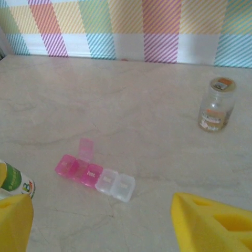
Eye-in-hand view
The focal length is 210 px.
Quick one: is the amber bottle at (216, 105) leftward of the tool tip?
no

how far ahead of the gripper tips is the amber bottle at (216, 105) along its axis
253 mm

